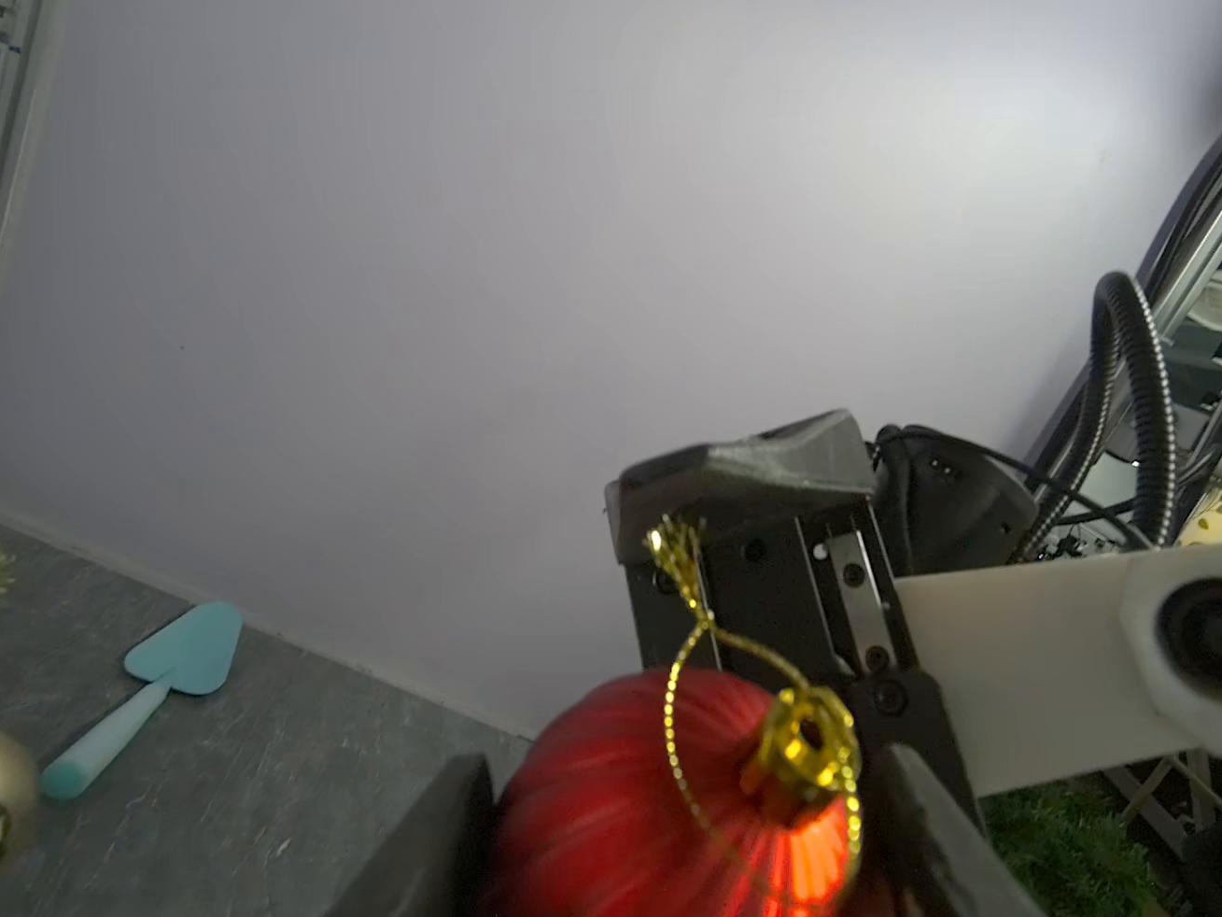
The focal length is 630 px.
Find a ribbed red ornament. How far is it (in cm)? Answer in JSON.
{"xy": [622, 909], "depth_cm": 6.4}
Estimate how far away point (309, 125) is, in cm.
56.7
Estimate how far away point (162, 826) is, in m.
0.433
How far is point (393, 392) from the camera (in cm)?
62.1
